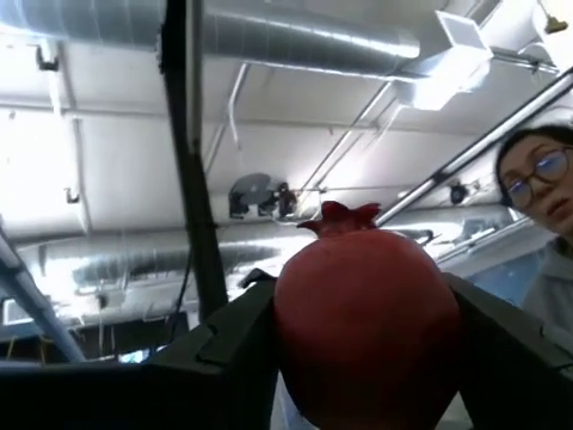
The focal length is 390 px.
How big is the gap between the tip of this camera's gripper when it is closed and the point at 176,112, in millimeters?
617

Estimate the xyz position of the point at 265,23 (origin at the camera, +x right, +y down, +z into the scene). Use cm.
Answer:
(-9.4, -90.0, 183.4)

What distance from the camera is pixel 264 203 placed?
4.057 meters

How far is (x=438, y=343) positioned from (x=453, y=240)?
551.9cm

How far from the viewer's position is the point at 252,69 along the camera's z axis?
2.624m

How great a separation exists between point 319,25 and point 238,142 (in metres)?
1.459

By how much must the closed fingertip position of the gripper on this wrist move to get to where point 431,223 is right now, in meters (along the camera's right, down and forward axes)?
(1.886, 0.097, 4.807)

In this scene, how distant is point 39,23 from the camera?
1.511 metres

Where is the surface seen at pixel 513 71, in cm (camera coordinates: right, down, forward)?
(200.6, -127.2, 322.1)

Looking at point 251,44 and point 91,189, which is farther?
point 91,189

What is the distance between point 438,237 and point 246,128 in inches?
125.33

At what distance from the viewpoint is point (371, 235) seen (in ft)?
0.294

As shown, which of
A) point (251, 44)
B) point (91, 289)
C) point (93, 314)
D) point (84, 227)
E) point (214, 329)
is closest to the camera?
point (214, 329)

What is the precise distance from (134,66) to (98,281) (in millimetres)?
2643

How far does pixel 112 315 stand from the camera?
4.904m

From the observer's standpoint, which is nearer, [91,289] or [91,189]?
[91,189]

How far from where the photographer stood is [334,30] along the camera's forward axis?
2.001 meters

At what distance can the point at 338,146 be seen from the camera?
143.19 inches

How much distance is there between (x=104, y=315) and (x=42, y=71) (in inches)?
132.85

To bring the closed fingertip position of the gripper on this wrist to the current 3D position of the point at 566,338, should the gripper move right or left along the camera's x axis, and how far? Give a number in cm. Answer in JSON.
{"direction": "right", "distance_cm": 2.8}

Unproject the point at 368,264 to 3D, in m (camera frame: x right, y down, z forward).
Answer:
(0.018, 0.011, 0.083)

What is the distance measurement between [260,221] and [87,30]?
2.994m

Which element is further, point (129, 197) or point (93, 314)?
point (93, 314)

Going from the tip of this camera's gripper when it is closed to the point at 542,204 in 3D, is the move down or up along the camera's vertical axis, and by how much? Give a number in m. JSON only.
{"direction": "up", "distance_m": 0.037}

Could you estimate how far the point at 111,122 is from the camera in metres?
2.756

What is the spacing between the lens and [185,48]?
2.178 feet

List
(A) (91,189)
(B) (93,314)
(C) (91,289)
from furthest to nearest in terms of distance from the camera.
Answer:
(B) (93,314), (C) (91,289), (A) (91,189)
